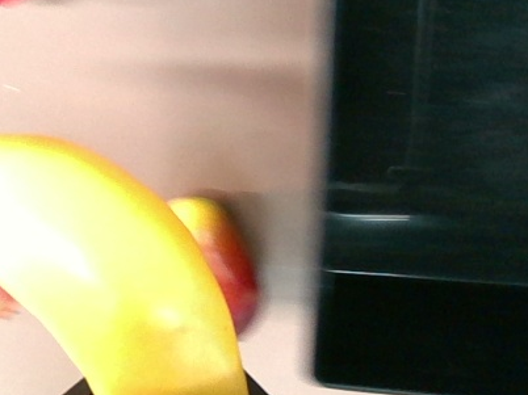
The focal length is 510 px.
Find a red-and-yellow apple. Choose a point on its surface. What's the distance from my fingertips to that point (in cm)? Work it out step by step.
Where the fingertips would meet: at (171, 376), depth ≈ 16.4 cm
Red-and-yellow apple: at (204, 214), depth ≈ 34.5 cm
Forward = object depth − fingertip depth = 34.5 − 16.4 = 18.1 cm
Right of the fingertips ≈ 1.1 cm
Down from the fingertips ≈ -4.2 cm
Distance = √(forward² + right² + down²) = √(18.1² + 1.1² + (-4.2)²) = 18.6 cm
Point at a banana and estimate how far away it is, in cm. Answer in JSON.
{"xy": [96, 256], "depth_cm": 10.0}
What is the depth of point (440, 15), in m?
0.278
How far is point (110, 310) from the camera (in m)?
0.101
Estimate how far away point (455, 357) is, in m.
0.277
